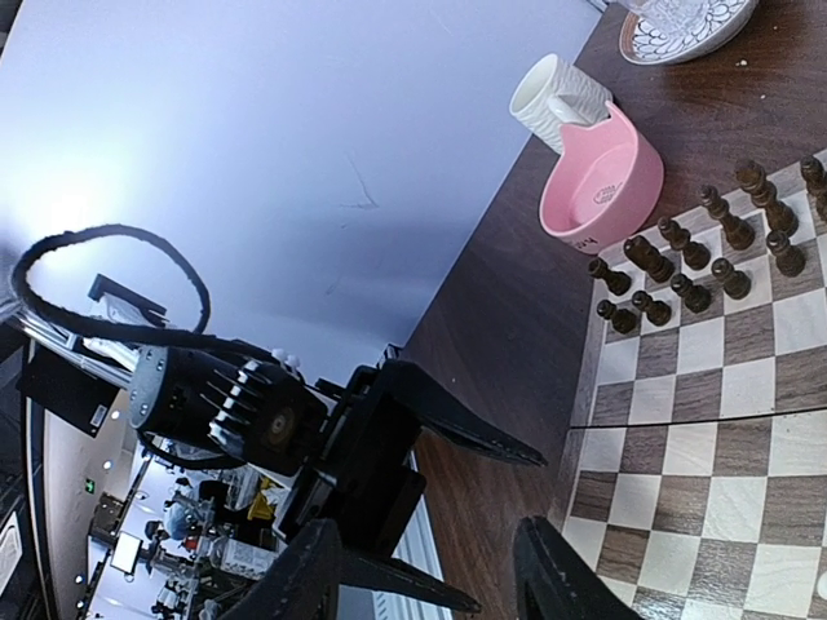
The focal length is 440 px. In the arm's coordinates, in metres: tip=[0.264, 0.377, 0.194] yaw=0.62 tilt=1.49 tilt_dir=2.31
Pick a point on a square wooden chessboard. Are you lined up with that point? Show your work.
Square wooden chessboard: pixel (695, 516)
Where the gripper would land if it went straight down: (719, 583)
Error right in the image ~ 0.002 m
Error up in the image ~ 0.037 m
Image right, in the arm's axes = (cos(yaw), sin(yaw)) = (cos(0.62), sin(0.62)) = (0.814, 0.581)
Image up, in the arm's axes = (-sin(yaw), cos(yaw)) = (-0.581, 0.814)
Move = error right * image right + error up * image up = 0.002 * (0.814, 0.581) + 0.037 * (-0.581, 0.814) = (-0.020, 0.031) m
Goal = tip + move = (0.264, 0.377) + (-0.020, 0.031) = (0.244, 0.408) m
Length of the move = sqrt((-0.020)**2 + 0.031**2) = 0.037 m
Lined up (within 0.02 m)? 0.037 >= 0.02, so no
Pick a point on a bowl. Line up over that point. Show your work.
Bowl: pixel (589, 186)
Where the gripper would land if it went straight down: (719, 583)
Error right in the image ~ 0.072 m, after correcting for the viewing angle (in raw pixels, the point is left of the landing spot)
Error up in the image ~ 0.354 m
Image right, in the arm's axes = (cos(yaw), sin(yaw)) = (cos(0.62), sin(0.62)) = (0.814, 0.581)
Image up, in the arm's axes = (-sin(yaw), cos(yaw)) = (-0.581, 0.814)
Move = error right * image right + error up * image up = 0.072 * (0.814, 0.581) + 0.354 * (-0.581, 0.814) = (-0.147, 0.330) m
Goal = tip + move = (0.264, 0.377) + (-0.147, 0.330) = (0.117, 0.707) m
Length of the move = sqrt((-0.147)**2 + 0.330**2) = 0.361 m
Lined up to begin with (within 0.02 m)? 0.361 >= 0.02, so no
